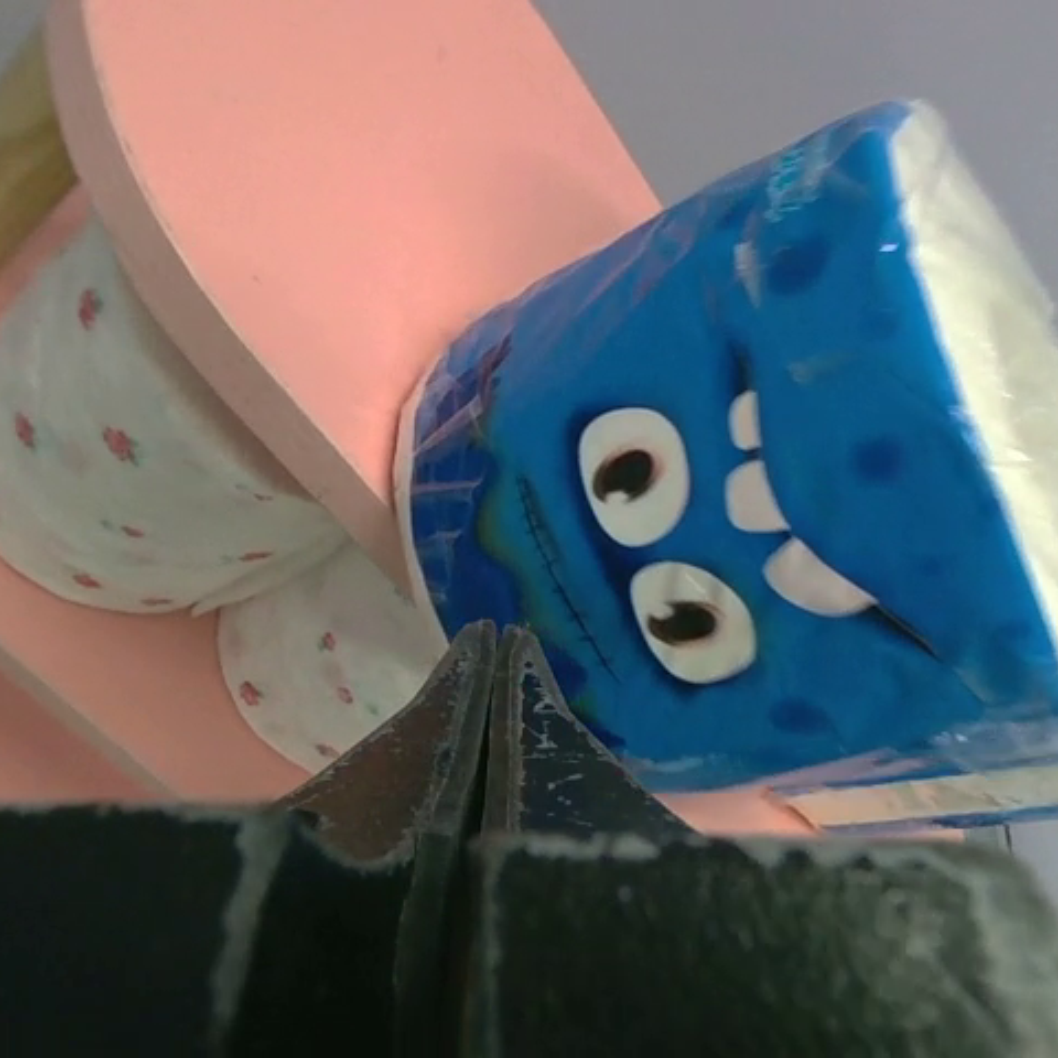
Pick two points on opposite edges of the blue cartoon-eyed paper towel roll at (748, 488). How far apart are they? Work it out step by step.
Real span ≈ 9.1 cm
Edges: (651, 221), (847, 760)
Span in pixels = √((847 - 651)² + (760 - 221)²) = 574 px
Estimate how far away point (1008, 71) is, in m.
0.397
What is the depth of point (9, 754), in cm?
42.6
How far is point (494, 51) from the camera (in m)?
0.261
